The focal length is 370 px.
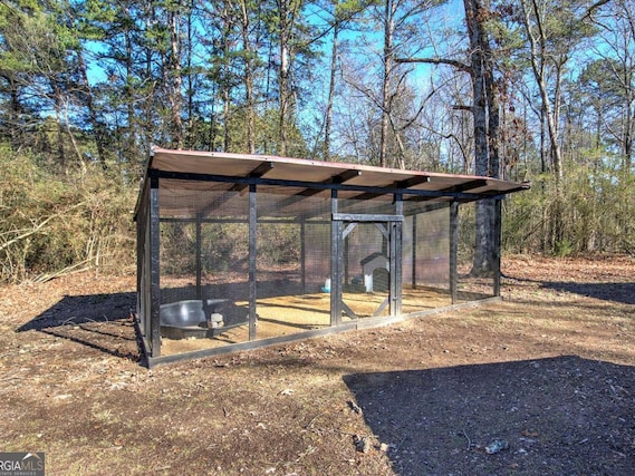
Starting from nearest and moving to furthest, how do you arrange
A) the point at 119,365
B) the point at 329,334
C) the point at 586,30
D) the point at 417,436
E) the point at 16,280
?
the point at 417,436
the point at 119,365
the point at 329,334
the point at 16,280
the point at 586,30

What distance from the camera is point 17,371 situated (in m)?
3.47

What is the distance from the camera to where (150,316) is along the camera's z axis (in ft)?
11.4

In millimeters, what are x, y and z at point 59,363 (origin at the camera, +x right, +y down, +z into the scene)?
(-2465, 1209, 3629)

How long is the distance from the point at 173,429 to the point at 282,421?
2.26 ft

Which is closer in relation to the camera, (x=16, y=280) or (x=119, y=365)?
(x=119, y=365)

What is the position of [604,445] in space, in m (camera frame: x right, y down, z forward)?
(1.61, 1.16, 2.01)

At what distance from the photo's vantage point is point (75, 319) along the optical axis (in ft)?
17.8

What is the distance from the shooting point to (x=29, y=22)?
10.7 m

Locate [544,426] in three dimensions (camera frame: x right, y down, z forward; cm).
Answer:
(141, 117, 224)

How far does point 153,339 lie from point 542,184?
11494 millimetres

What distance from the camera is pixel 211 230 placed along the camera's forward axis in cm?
580

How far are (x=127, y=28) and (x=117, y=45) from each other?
80 cm

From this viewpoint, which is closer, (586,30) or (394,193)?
(394,193)

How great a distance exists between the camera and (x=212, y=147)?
1257cm

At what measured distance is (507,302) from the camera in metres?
5.84

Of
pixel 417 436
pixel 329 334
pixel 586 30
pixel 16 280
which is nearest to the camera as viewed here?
pixel 417 436

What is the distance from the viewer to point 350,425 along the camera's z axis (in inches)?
93.0

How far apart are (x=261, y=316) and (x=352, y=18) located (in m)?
11.1

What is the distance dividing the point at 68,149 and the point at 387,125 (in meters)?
11.1

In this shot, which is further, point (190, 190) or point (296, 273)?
point (296, 273)

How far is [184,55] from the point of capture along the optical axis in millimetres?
12741

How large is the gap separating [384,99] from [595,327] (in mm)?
9735
